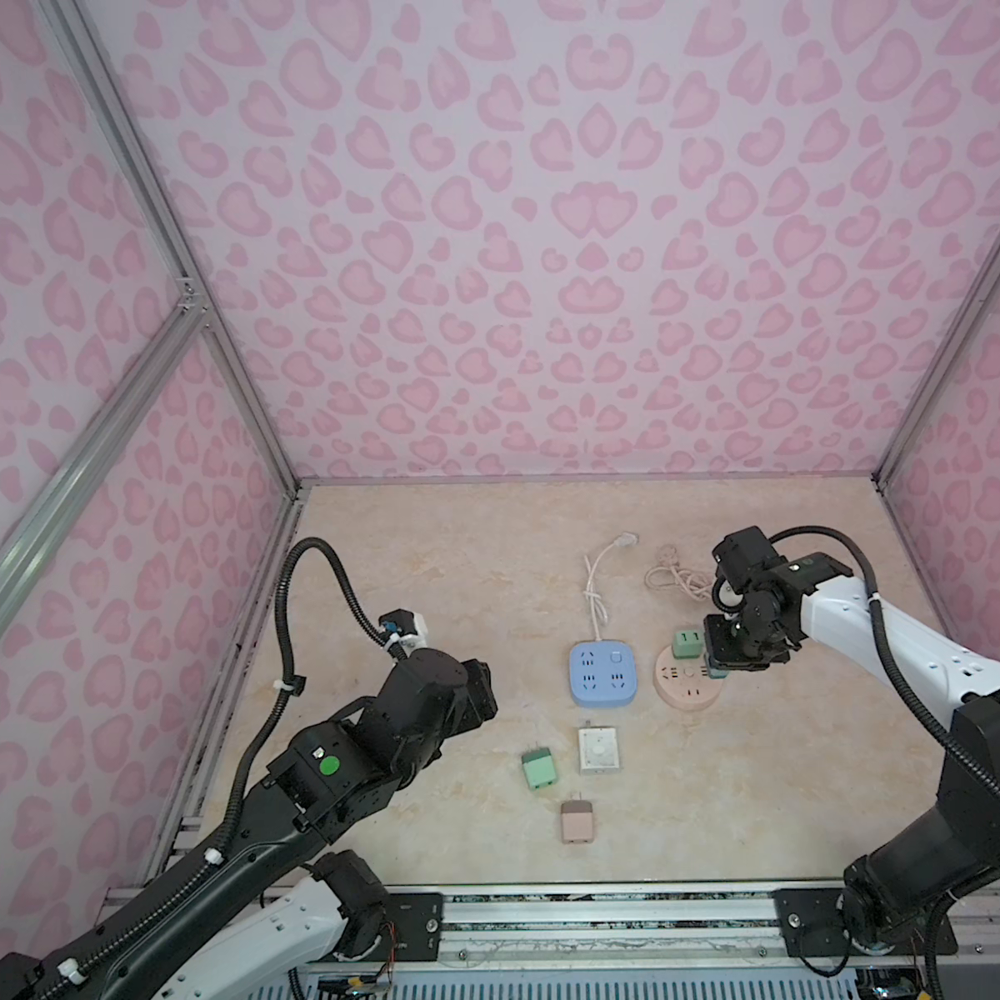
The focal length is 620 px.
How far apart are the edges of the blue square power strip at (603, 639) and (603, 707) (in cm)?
10.2
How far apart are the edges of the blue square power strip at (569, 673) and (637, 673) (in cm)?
10.1
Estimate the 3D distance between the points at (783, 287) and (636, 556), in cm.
49.4
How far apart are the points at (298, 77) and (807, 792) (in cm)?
113.1
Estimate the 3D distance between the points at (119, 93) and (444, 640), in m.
0.829
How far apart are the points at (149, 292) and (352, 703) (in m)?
0.694
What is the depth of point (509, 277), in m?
0.958
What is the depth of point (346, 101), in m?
0.786
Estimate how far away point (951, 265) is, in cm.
94.2
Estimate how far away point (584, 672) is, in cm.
93.3
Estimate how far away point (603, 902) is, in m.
0.775
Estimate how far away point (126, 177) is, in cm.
80.7
